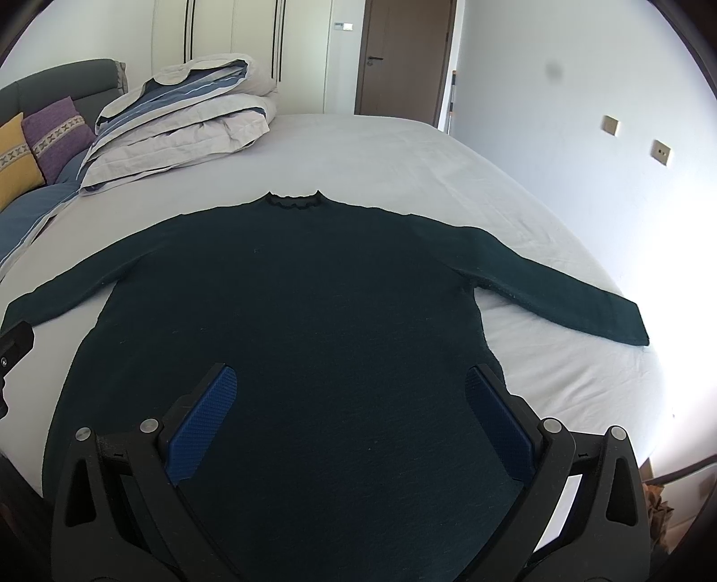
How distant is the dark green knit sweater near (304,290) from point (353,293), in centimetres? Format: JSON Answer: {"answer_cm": 5.8}
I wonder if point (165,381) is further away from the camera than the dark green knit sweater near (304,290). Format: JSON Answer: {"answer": false}
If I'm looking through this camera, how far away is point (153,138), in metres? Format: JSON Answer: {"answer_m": 0.574}
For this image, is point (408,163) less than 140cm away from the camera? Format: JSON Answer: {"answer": true}
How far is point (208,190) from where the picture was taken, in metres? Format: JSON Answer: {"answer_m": 0.528}
